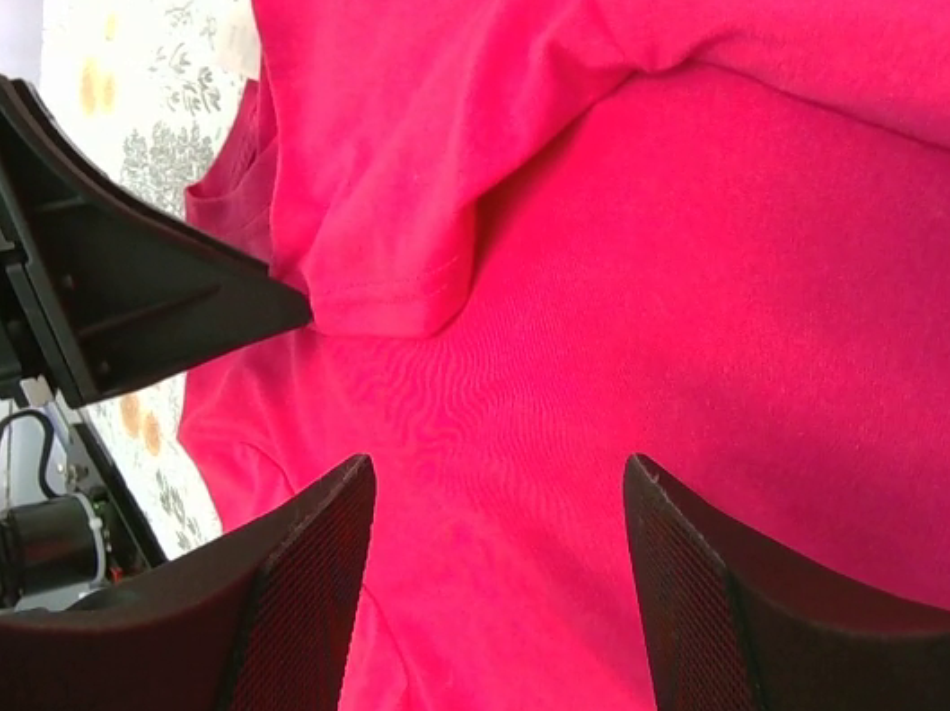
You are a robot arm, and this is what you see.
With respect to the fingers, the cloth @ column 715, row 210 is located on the right.
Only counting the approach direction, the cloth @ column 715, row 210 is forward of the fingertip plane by 5.5 centimeters.
